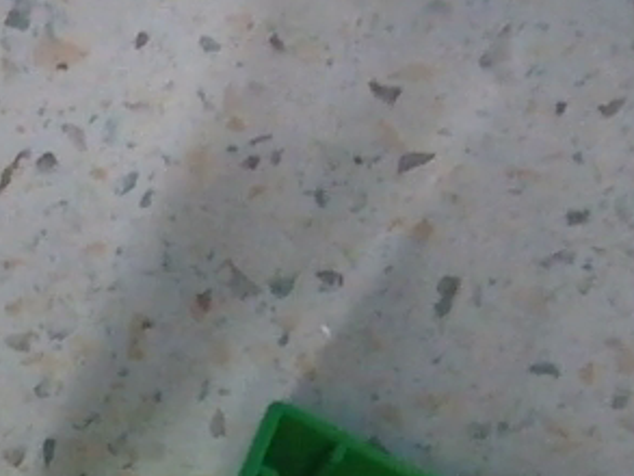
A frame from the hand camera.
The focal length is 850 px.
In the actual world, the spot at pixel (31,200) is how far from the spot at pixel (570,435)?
Roughly 6.2 cm in a straight line.
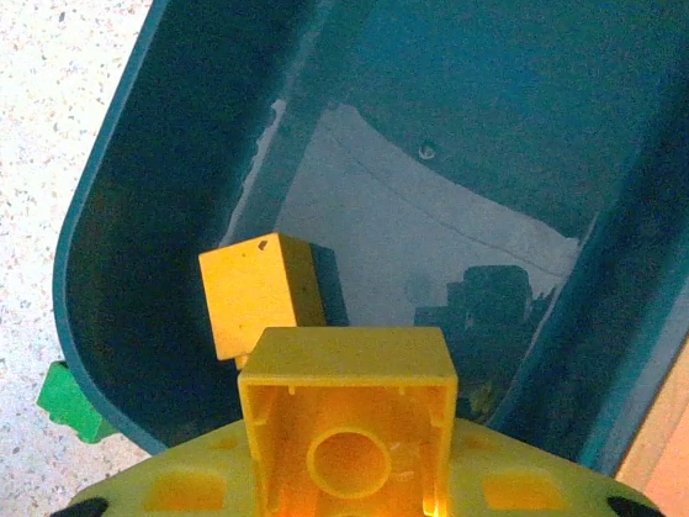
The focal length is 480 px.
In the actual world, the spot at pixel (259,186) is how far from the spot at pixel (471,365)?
Roughly 11.0 cm in a straight line.
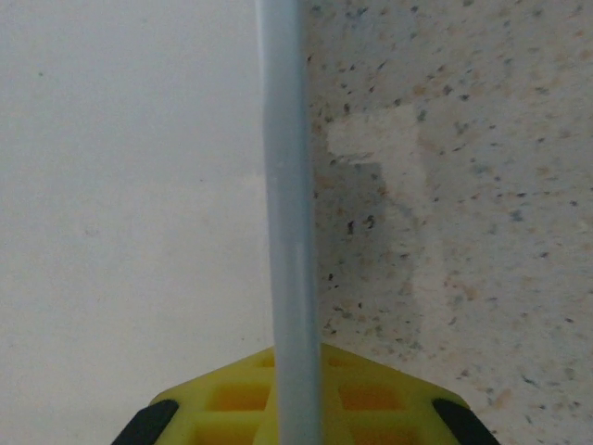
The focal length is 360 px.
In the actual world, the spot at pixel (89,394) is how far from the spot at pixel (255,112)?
Roughly 12.0 cm in a straight line.
